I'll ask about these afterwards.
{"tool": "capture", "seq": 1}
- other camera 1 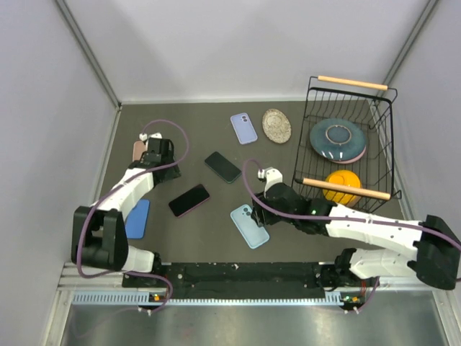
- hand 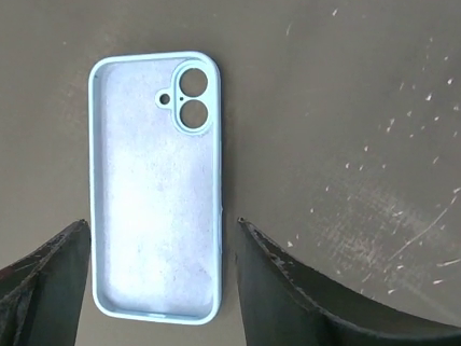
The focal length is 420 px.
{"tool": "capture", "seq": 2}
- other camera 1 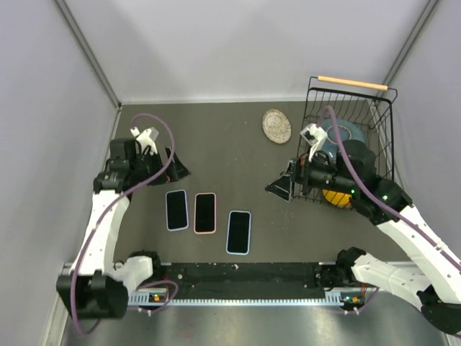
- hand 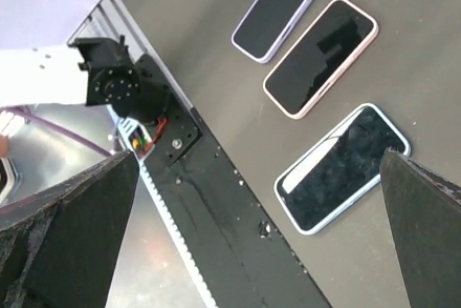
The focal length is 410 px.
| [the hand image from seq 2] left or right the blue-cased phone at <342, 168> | right |
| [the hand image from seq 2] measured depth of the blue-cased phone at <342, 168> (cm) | 44.3 |
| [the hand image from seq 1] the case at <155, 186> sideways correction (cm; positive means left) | 0.6 |
